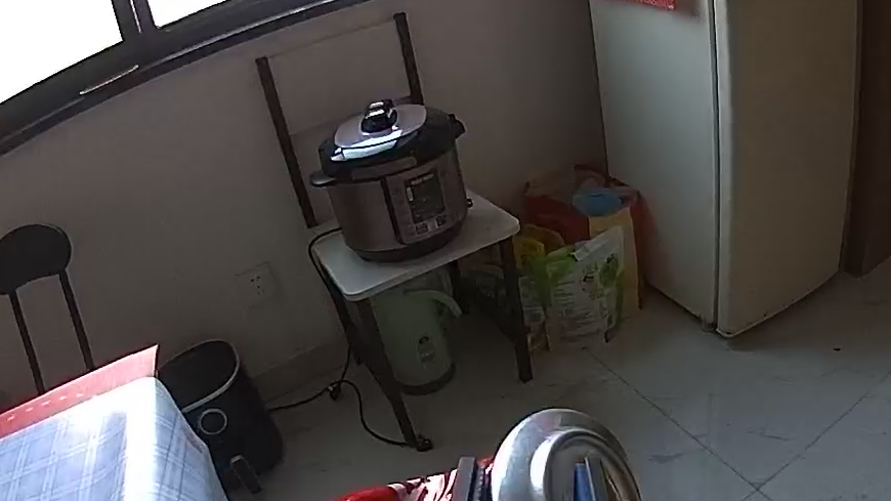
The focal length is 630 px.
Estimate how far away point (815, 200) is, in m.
1.431
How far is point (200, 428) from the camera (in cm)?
122.3
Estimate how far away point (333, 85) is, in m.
1.336
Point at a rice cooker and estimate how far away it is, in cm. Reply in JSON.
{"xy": [392, 178], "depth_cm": 110.6}
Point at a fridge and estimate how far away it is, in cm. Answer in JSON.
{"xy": [728, 95], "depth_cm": 115.1}
